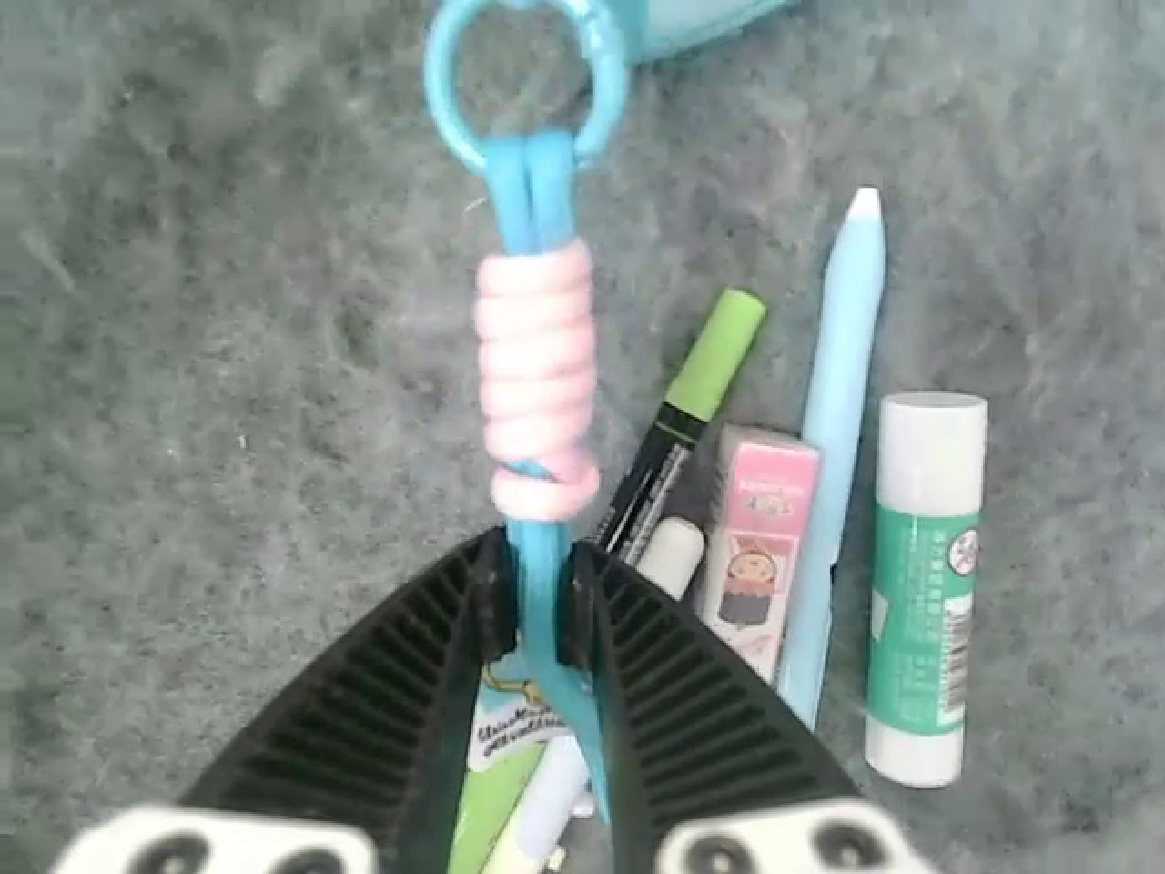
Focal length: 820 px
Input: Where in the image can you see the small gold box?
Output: I don't see any small gold box in this image.
Input: At which pixel can you see a pale blue pen, and how far away, in mm?
Output: (x=830, y=457), 164 millimetres
Input: Where in the image do you see a green-and-white glue stick, and how far from the camera (in mm)?
Output: (x=925, y=585), 165 millimetres
